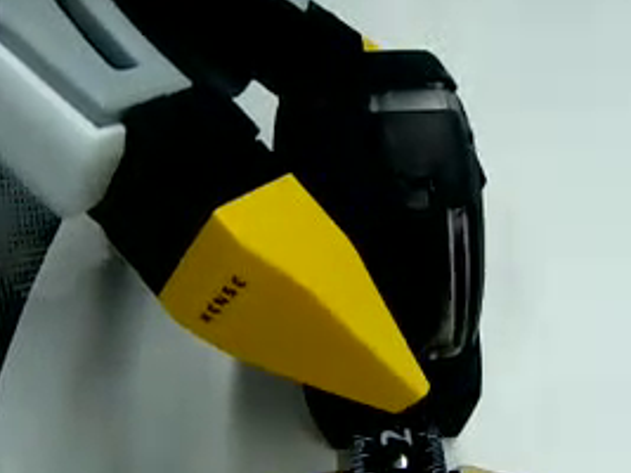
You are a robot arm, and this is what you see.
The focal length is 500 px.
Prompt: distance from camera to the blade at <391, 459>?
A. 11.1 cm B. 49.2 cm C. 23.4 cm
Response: A

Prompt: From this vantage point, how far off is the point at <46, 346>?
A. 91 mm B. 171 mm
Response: B

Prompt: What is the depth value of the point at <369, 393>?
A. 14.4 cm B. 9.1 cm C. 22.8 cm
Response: B

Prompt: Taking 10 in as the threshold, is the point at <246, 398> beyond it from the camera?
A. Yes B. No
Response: B

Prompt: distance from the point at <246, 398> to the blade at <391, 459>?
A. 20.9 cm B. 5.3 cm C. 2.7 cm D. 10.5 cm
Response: B

